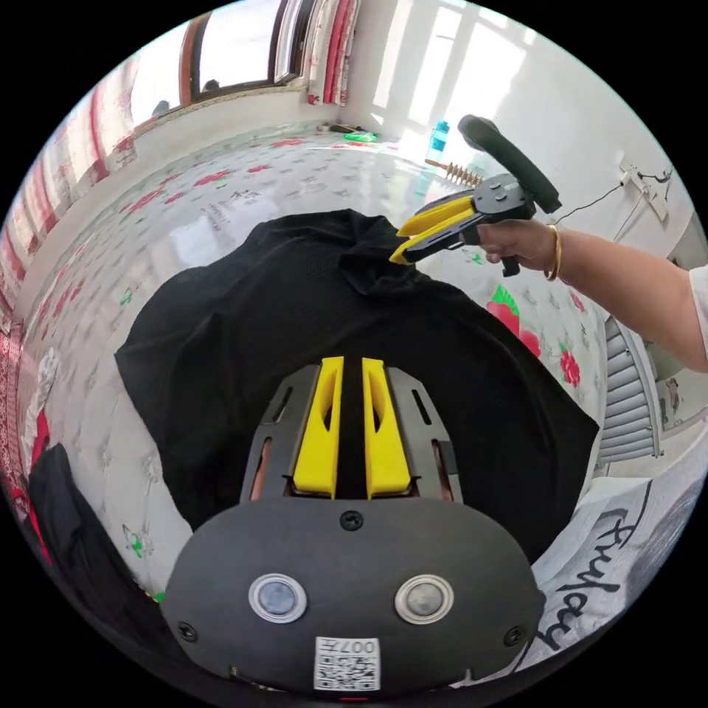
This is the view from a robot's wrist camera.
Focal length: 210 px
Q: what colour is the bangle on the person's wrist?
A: The bangle is gold.
Q: The spot @ (295, 324) or the floral bed sheet @ (221, 199): which one is farther away from the camera?
A: the floral bed sheet
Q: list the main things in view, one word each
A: grippers, fabric, hand, bangle, bottle, window, curtains, cable
Q: Which is further into the scene, the surface at (346, 330) or the surface at (365, 192)?
A: the surface at (365, 192)
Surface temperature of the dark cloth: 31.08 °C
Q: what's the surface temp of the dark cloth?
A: 31.08 °C
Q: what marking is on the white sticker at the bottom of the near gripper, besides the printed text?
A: a QR code
